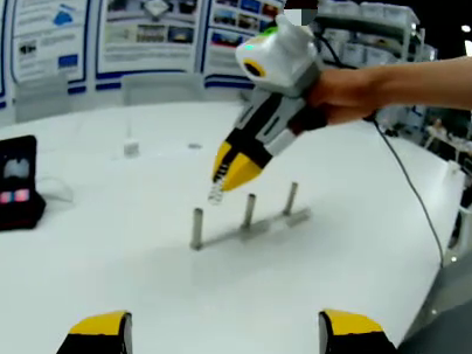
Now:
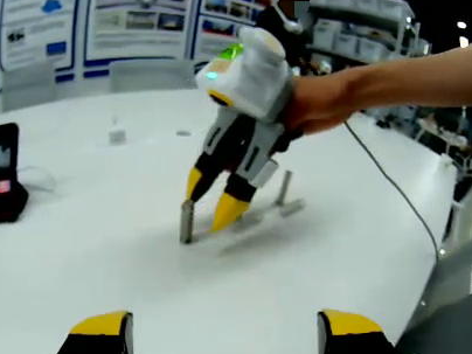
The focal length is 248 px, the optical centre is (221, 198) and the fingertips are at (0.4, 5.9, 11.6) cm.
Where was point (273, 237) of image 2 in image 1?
[280, 244]
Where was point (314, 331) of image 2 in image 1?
[316, 331]
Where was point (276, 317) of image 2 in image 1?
[280, 319]
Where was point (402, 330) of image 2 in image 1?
[404, 333]
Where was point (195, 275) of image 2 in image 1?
[203, 280]
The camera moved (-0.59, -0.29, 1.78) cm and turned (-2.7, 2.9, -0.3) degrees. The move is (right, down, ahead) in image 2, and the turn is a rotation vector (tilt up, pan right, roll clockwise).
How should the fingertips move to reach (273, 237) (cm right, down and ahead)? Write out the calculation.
Same point in image 1: (280, 244)
Lens distortion: small
Without the rotation = (280, 244) rotated by (2.7, -2.9, 0.3) degrees = (266, 232)
Shift in x = 266 - 273 = -7 px, too small to triangulate
Depth by eye ~ 32.5 cm
Right of the camera ~ 6.9 cm
Down from the camera ~ 5.3 cm
From the fingertips = (right, down, depth) - fingertips = (6.9, 5.3, 32.5) - (0.4, 5.9, 11.6) = (6.5, -0.6, 20.9) cm
Between the fingers? no
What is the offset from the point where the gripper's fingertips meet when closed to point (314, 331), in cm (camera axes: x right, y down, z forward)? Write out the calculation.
Same point in image 1: (316, 331)
Lens distortion: too large to triangulate
Depth by eye ~ 21.3 cm
Right of the camera ~ 9.5 cm
Down from the camera ~ 13.4 cm
From the fingertips = (right, down, depth) - fingertips = (9.5, 13.4, 21.3) - (0.4, 5.9, 11.6) = (9.1, 7.5, 9.7) cm
Between the fingers? no
